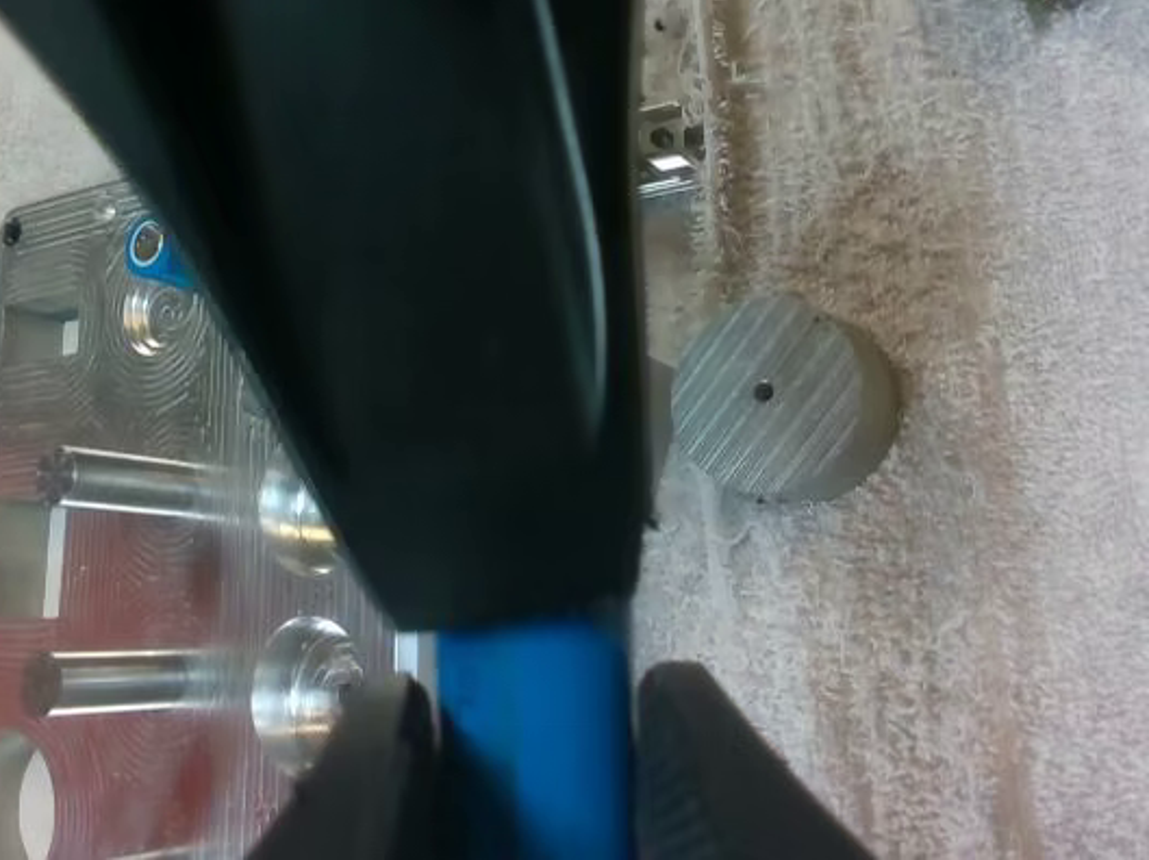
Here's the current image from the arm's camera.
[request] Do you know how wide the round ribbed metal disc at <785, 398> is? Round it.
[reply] Approximately 5 cm.
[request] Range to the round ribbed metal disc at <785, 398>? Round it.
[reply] 32 cm.
